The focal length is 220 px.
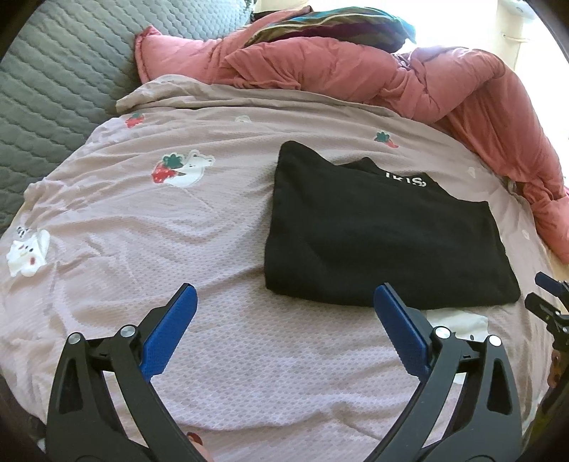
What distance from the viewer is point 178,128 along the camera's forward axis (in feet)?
1.16

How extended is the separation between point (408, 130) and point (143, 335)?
24.60 inches

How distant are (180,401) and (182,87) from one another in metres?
0.61

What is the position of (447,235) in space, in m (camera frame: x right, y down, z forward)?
(0.236, 0.012, 0.252)

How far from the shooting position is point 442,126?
50.9 cm

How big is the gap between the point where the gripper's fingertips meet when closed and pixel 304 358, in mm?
74

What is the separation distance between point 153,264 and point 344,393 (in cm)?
21.0

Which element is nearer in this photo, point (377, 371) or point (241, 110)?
point (377, 371)

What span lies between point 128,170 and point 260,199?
229 mm

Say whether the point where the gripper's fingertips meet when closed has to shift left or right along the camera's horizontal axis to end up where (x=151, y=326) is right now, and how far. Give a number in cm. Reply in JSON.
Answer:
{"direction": "left", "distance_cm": 5.3}

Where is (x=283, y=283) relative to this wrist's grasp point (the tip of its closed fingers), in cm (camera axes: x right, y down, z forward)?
(0.0, 1.2, 4.7)

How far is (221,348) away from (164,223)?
0.502 feet

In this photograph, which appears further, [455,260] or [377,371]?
[455,260]

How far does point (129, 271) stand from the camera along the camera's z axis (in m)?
0.18

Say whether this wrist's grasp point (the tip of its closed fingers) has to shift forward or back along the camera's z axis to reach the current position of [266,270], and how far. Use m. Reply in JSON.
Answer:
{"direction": "forward", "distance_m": 0.049}

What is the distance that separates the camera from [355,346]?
158 mm

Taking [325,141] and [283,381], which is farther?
[325,141]

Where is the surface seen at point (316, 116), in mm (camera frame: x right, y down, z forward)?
(71, -243, 438)

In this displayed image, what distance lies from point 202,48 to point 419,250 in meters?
0.80

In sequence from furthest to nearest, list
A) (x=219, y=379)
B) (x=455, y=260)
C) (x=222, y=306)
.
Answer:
(x=455, y=260), (x=222, y=306), (x=219, y=379)

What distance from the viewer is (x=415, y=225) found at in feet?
0.82

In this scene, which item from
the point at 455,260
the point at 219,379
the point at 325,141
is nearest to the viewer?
the point at 219,379

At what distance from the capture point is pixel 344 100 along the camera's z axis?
0.48 m

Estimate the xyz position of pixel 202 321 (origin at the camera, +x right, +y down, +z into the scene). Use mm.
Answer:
(-67, 77, 159)

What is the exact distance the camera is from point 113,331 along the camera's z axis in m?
0.13

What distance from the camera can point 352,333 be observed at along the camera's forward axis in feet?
0.55

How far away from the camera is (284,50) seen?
40.1 centimetres
